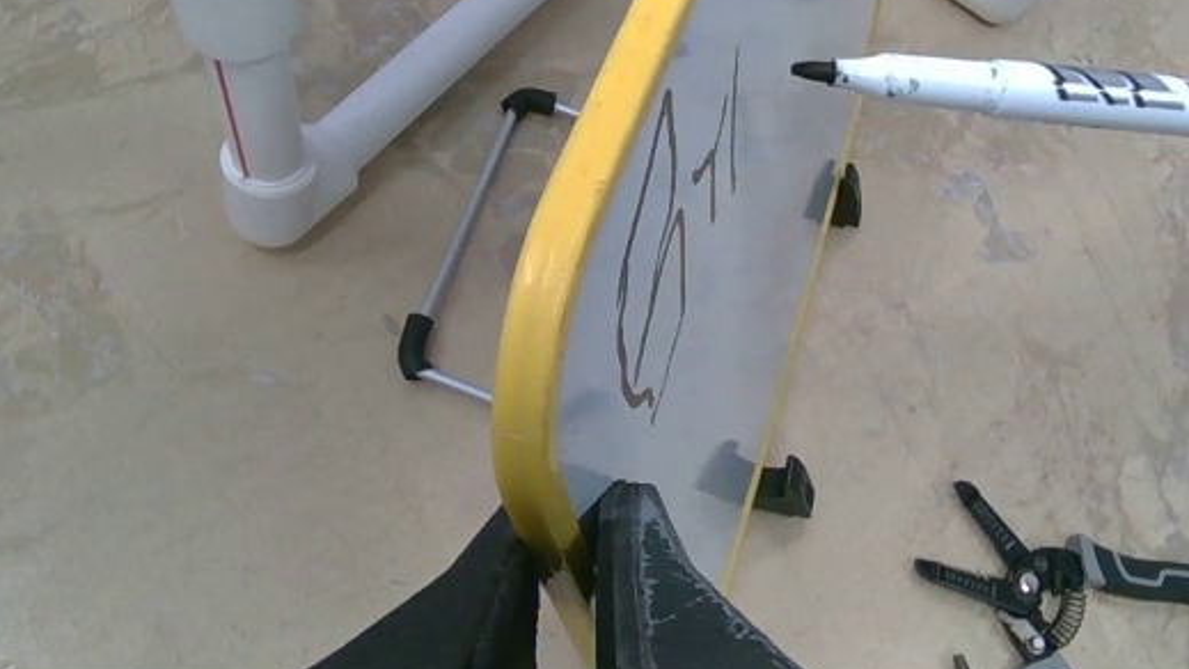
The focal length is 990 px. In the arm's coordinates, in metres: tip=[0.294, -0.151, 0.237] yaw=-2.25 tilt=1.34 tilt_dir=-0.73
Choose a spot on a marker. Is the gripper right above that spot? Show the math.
Marker: at (1011, 90)
Going straight down, the gripper lands at: (585, 502)
Gap right in the image ≈ 0.065 m
Gap up in the image ≈ 0.066 m
Image right, in the arm's axes = (cos(yaw), sin(yaw)) = (cos(-2.25), sin(-2.25)) = (-0.628, -0.778)
Image up, in the arm's axes = (-sin(yaw), cos(yaw)) = (0.778, -0.628)
Move = gap right × image right + gap up × image up = 0.065 × (-0.628, -0.778) + 0.066 × (0.778, -0.628) = (0.011, -0.092) m
Goal = tip + move = (0.294, -0.151) + (0.011, -0.092) = (0.305, -0.243) m
Distance to move = √(0.011² + (-0.092)²) = 0.093 m
Lined up (within 0.02 m)? 0.093 ≥ 0.02, so no
